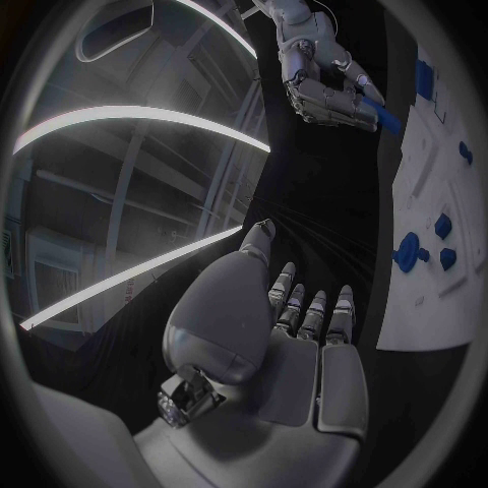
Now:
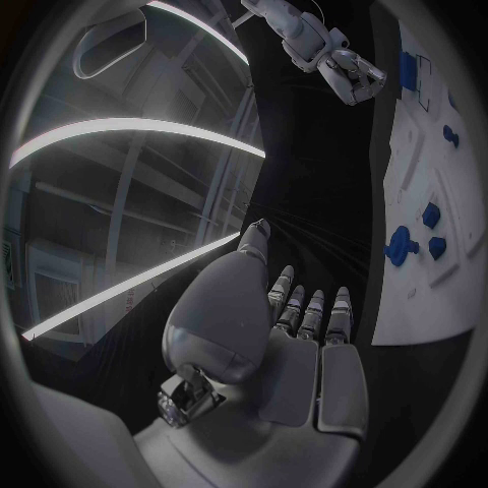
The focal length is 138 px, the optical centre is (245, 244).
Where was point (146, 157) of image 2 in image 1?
[149, 146]
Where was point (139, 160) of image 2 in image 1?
[142, 149]
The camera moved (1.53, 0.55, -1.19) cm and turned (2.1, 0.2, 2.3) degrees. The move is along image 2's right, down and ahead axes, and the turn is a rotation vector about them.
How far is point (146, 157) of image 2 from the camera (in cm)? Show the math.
Same point in image 1: (149, 146)
Lens distortion: too large to triangulate
Depth by eye ≈ 168.2 cm
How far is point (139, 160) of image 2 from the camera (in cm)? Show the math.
Same point in image 1: (142, 149)
Lens distortion: too large to triangulate
Depth by eye ≈ 159.4 cm
